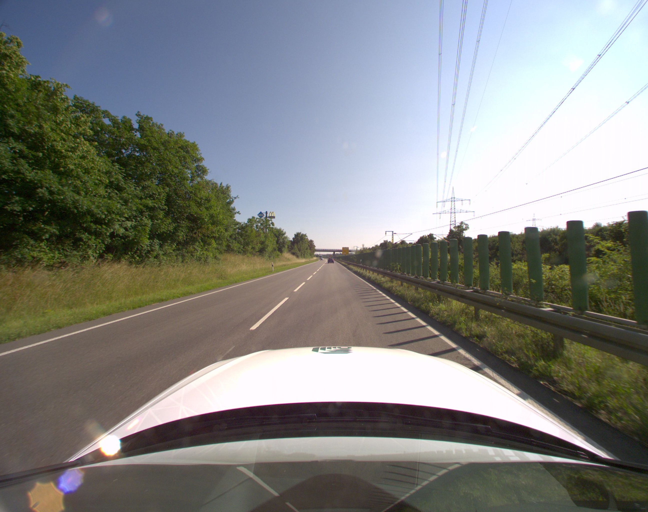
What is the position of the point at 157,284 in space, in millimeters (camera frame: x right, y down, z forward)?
(-8497, 1483, 12040)

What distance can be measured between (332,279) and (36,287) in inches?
542

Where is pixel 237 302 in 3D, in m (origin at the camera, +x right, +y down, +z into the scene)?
(-3.32, 1.72, 8.83)

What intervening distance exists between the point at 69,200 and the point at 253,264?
73.0 feet

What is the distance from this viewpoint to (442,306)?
21.8 ft

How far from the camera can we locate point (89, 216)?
35.4ft

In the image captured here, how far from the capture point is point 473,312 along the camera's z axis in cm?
571

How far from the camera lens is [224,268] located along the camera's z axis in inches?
836

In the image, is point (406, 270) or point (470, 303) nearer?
point (470, 303)

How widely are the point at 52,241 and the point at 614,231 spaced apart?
48.8m

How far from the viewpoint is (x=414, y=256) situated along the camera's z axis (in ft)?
31.8

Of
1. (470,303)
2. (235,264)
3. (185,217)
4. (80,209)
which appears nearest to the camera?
(470,303)

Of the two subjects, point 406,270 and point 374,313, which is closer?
point 374,313

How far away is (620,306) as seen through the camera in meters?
5.15

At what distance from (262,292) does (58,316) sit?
6.47 metres

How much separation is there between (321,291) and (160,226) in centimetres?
1051

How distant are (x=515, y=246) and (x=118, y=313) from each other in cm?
5271

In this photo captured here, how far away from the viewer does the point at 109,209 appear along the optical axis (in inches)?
422

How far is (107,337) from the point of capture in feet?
16.5

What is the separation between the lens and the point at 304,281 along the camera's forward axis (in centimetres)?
1666

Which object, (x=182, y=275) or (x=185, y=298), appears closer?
(x=185, y=298)

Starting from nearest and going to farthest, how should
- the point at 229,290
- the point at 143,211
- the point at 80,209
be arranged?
1. the point at 80,209
2. the point at 229,290
3. the point at 143,211

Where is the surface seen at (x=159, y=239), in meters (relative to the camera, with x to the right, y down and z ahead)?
(-10.41, -0.89, 14.92)
